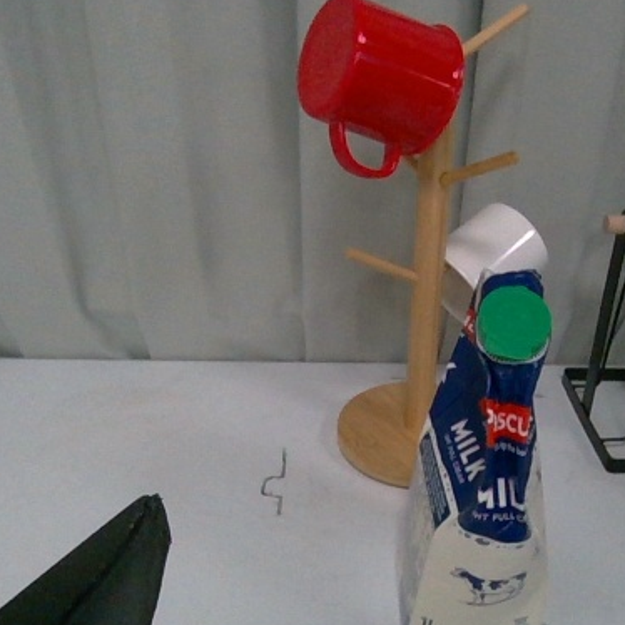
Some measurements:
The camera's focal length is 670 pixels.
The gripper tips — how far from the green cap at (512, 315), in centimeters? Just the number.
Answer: 16.5
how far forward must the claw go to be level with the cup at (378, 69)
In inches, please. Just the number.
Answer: 11.6
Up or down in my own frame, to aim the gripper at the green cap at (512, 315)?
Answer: down
